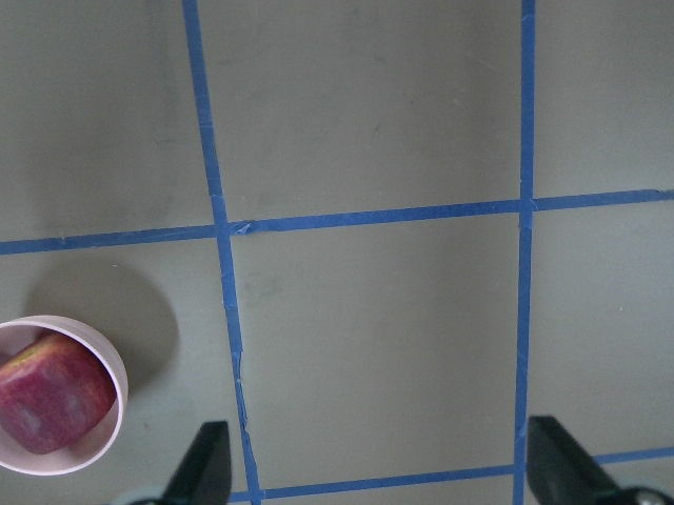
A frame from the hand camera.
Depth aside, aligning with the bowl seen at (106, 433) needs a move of 18.0 cm to the left and 9.1 cm down.
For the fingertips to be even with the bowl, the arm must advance 17.9 cm.
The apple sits 25.9 cm from the gripper's fingertips.
